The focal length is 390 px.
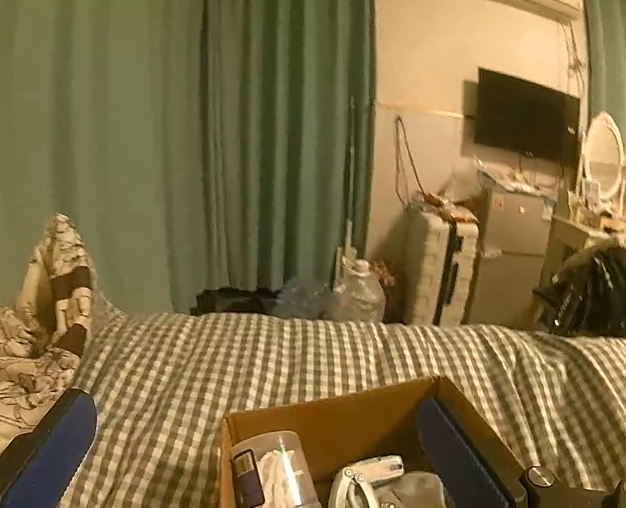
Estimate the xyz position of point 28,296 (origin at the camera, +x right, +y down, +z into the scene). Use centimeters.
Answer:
(-38.9, 5.4, 43.4)

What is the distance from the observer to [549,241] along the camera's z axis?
1870mm

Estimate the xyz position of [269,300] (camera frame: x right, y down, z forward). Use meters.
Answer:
(-0.248, 0.265, 2.216)

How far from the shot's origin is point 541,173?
2024 millimetres

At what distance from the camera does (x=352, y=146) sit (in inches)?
84.52

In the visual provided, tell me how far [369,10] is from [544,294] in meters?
1.673

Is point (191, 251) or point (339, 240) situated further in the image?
point (339, 240)

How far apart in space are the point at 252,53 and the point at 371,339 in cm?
187.6

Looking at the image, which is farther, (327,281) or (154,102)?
(327,281)

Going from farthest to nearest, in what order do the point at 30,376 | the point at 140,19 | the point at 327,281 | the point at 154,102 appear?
the point at 327,281, the point at 154,102, the point at 140,19, the point at 30,376

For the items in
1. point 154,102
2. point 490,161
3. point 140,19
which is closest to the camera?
point 140,19

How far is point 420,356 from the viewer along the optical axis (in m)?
0.535

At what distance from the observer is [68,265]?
44.3cm

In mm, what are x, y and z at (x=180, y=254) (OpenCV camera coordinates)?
(-614, -1, 1758)

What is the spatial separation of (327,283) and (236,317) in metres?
1.689

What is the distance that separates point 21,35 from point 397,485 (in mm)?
1014

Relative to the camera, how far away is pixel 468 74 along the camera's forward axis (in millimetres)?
1924

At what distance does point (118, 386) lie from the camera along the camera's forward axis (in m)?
0.437

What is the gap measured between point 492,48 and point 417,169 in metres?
0.891

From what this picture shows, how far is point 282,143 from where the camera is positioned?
2089mm

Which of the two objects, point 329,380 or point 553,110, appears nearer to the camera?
point 329,380

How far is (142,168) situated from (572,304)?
1614mm

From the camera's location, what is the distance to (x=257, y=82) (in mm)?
2004
